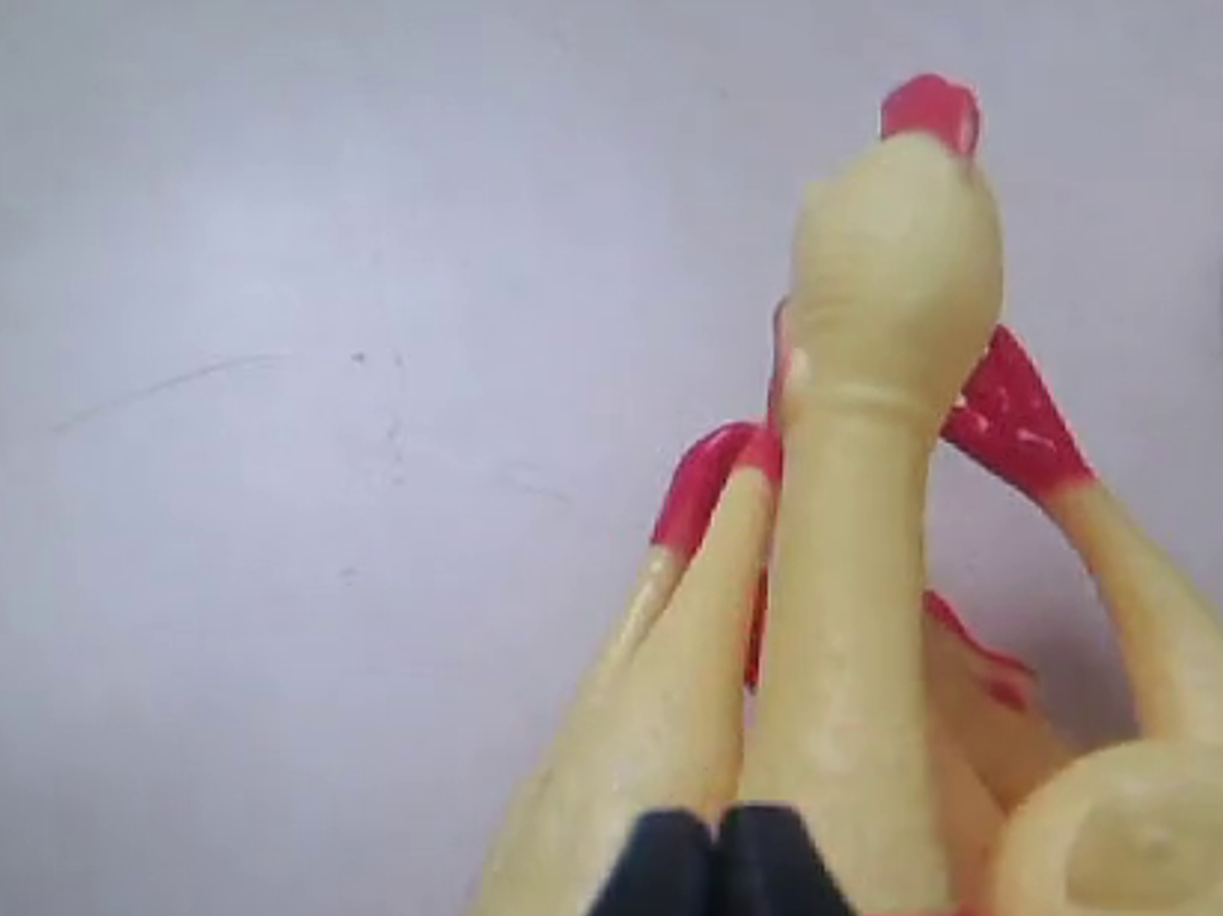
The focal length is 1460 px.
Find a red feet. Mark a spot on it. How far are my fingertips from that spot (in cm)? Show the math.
Where the fingertips would meet: pixel (709, 913), depth: about 12.0 cm
Red feet: pixel (1007, 423), depth: about 31.4 cm
Forward = object depth - fingertip depth = 31.4 - 12.0 = 19.4 cm
Right of the fingertips: about 6.3 cm
Down from the fingertips: about -5.4 cm
Straight-line distance = sqrt(forward^2 + right^2 + down^2) = sqrt(19.4^2 + 6.3^2 + (-5.4)^2) = 21.1 cm
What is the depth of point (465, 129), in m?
0.439
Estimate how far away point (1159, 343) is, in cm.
40.1
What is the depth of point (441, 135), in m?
0.438
